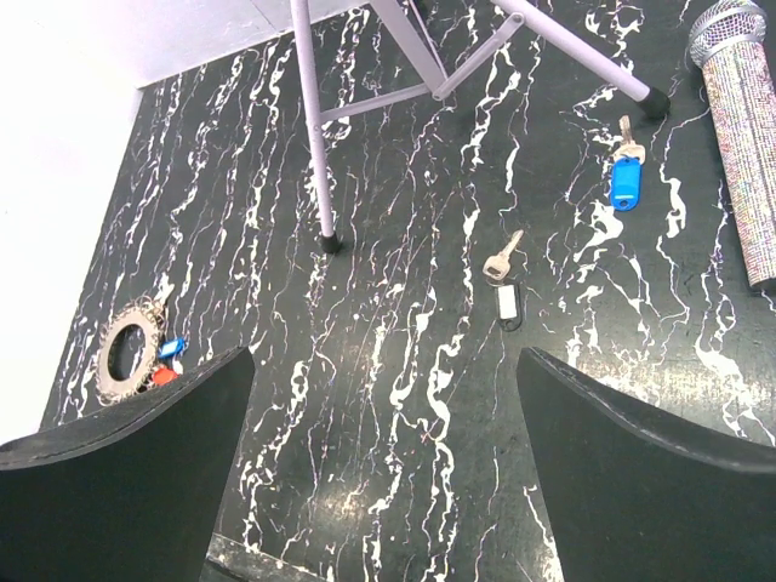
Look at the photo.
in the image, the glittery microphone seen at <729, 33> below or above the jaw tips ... Above
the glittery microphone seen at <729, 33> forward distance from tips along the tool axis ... 30.3 centimetres
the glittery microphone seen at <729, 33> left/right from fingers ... Right 26.0 centimetres
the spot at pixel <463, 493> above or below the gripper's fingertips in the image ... Below
